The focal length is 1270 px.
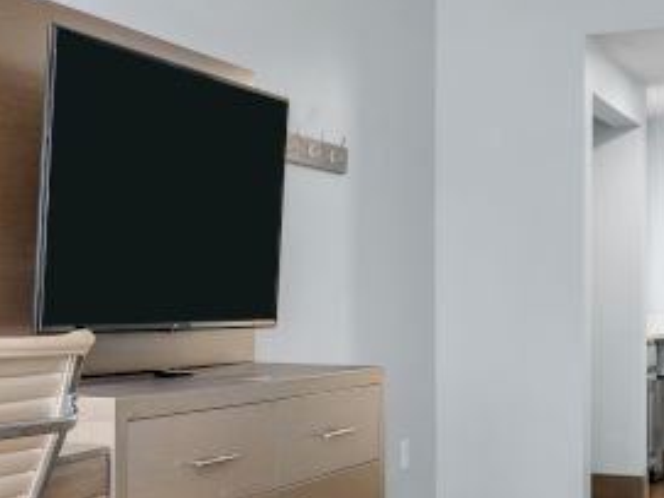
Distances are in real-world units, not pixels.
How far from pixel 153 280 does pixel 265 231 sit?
0.67 meters

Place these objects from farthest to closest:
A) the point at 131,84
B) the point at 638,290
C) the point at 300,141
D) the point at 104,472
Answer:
1. the point at 638,290
2. the point at 300,141
3. the point at 131,84
4. the point at 104,472

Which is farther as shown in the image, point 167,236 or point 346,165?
point 346,165

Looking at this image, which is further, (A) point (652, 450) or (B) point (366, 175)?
(A) point (652, 450)

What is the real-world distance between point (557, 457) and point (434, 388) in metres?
0.61

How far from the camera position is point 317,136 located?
185 inches

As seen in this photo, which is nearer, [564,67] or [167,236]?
[167,236]

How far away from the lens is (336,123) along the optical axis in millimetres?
4848

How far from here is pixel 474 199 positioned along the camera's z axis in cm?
574

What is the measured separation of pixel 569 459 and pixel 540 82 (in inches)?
64.3

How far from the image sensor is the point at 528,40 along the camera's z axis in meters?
5.68

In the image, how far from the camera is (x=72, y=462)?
2.47 metres

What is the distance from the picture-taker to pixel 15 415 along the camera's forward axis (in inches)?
83.4

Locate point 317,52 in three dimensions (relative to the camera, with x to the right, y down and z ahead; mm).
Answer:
(-58, -718, 4725)

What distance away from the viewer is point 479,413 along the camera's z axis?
224 inches

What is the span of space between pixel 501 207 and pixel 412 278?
1.75ft

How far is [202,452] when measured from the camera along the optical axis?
2905 millimetres

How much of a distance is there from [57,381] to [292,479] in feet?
4.05

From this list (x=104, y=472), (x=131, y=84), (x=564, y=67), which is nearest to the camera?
(x=104, y=472)

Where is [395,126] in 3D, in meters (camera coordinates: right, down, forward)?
(0.26, -0.51, 5.37)

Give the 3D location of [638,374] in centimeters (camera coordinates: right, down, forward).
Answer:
(160, 66, 683)

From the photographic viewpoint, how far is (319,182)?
4674mm

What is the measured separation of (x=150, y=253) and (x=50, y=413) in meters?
1.03
